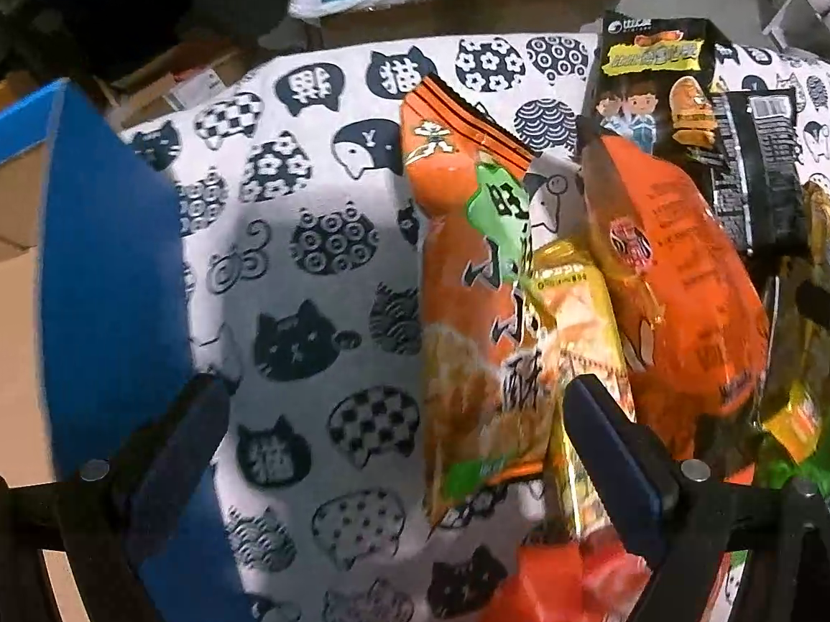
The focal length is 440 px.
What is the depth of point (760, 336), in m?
0.138
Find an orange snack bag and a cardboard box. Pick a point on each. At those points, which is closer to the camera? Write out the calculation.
Orange snack bag: at (486, 396), depth: about 13.6 cm
Cardboard box: at (542, 7), depth: about 37.9 cm
Compare the depths: 13.6 < 37.9
Answer: orange snack bag
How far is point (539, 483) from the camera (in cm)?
18.4
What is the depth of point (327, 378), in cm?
18.4
